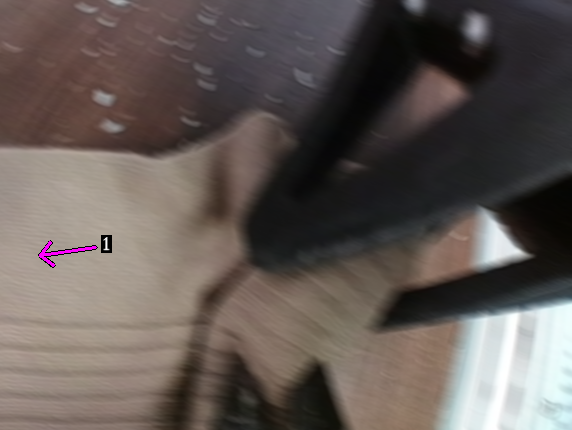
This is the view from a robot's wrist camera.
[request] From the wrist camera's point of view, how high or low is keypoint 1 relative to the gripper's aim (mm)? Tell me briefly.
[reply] 31mm up in the tool frame.
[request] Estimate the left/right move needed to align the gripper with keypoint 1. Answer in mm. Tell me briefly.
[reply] 60mm to the left or so.
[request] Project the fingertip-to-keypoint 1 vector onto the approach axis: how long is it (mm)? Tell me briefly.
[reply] Approximately 6mm.
